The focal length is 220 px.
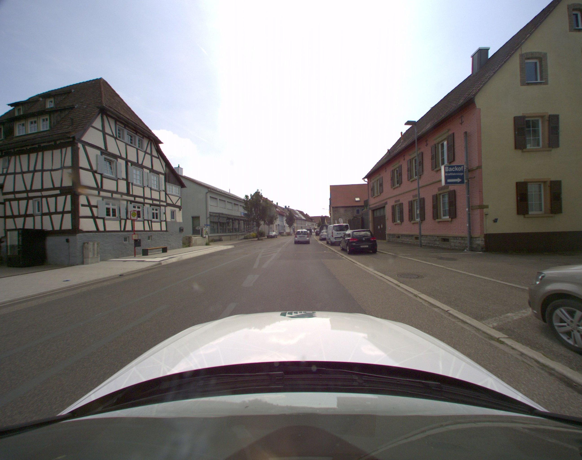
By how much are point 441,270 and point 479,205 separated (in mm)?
5509

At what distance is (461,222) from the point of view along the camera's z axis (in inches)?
456

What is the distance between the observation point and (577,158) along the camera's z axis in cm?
1030

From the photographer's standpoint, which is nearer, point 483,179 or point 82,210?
point 483,179

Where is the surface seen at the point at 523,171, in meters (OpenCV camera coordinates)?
(10.86, -2.69, 10.36)

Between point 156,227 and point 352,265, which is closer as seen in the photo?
point 352,265

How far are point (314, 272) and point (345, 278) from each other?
1.33m

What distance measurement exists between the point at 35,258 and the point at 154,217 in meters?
6.97

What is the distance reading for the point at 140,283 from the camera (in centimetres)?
699

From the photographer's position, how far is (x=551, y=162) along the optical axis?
10.3 meters

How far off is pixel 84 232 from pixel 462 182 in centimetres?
1993

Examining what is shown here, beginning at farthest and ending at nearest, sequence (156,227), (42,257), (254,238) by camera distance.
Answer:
(254,238) → (156,227) → (42,257)

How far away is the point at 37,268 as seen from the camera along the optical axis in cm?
1026

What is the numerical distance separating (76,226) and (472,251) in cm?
2040

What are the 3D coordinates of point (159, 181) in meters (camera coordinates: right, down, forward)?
(-11.17, -3.82, 17.92)

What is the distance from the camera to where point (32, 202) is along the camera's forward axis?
12.2m

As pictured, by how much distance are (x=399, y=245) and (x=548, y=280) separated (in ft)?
48.3

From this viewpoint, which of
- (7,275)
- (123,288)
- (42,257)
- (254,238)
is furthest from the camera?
(254,238)

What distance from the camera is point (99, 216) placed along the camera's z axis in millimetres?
12582

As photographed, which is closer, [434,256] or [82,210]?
[434,256]

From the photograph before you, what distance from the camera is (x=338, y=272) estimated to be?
7746 millimetres

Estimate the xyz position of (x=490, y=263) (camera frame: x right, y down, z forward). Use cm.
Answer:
(736, 128, 822)

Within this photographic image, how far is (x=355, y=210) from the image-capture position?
53.5m
